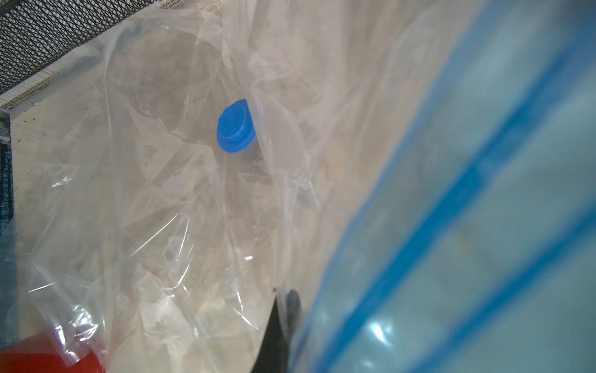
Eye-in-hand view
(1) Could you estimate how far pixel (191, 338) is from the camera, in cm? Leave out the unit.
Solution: 19.7
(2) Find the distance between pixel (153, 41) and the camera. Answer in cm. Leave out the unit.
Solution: 27.2
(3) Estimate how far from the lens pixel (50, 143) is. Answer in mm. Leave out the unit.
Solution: 302
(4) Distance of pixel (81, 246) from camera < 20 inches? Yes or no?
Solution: Yes.
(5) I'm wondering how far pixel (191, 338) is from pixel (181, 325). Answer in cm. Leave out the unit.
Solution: 1.5
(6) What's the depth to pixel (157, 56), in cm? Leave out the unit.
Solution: 26.7
